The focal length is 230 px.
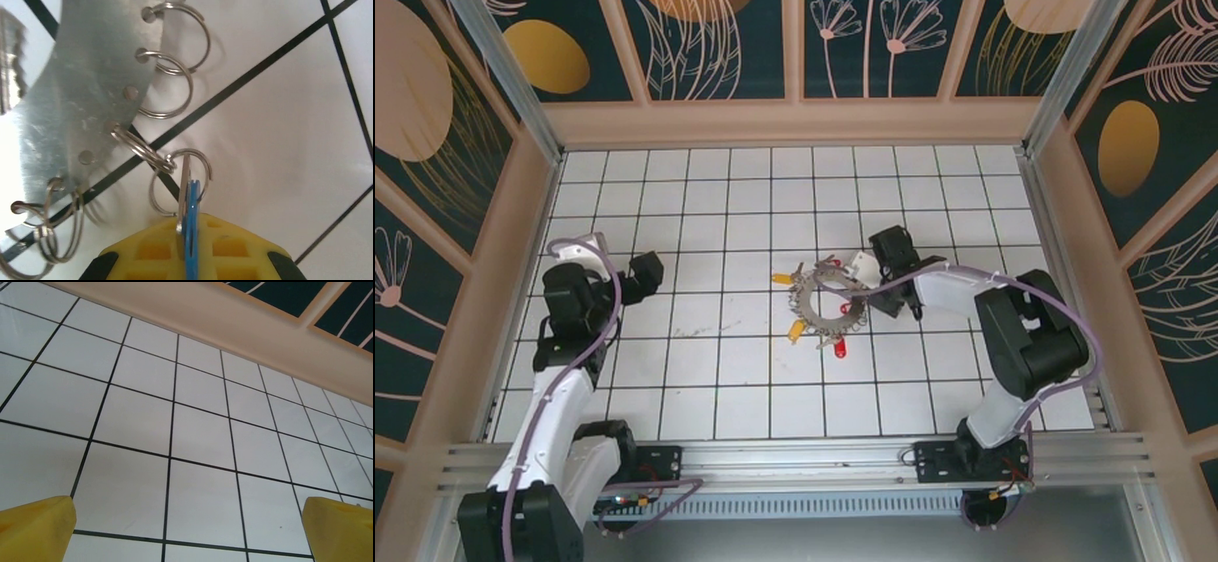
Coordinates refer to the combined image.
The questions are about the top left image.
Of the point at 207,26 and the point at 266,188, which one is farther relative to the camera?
the point at 266,188

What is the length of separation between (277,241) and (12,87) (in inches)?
4.95

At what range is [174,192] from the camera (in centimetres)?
9.0

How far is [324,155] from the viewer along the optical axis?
11.5 centimetres

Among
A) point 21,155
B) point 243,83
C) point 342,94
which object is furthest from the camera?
point 342,94

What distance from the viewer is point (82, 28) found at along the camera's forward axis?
66mm

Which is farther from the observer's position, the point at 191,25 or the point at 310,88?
the point at 310,88

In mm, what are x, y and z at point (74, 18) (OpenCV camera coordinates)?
(-32, -35, 65)

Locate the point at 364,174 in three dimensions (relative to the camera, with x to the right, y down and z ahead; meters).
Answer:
(0.101, 0.018, 0.129)

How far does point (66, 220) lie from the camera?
0.078 metres

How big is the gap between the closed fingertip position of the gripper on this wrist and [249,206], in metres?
0.029

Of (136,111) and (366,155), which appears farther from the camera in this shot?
(366,155)

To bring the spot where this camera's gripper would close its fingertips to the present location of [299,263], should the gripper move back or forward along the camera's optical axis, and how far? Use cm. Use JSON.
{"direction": "forward", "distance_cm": 3.1}

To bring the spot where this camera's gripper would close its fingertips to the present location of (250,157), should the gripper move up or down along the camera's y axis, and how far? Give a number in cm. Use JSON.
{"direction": "up", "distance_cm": 2.8}

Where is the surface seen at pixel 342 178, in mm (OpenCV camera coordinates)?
(84, 20, 123)

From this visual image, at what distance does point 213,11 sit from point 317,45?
52mm

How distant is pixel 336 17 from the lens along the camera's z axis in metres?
0.102

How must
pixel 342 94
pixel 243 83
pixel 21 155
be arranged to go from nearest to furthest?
1. pixel 21 155
2. pixel 243 83
3. pixel 342 94

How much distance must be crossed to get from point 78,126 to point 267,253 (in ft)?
0.216

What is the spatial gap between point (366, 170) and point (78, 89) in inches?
5.93

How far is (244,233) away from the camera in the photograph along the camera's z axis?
73 mm

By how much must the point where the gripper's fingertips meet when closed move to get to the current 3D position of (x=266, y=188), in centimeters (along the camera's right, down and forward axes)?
(3.5, -1.3, 1.3)

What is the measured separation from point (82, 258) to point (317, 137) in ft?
0.376

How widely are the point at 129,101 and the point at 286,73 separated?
6.8 cm

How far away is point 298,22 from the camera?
96mm

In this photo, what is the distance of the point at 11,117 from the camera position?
65mm

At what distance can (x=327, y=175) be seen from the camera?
119mm
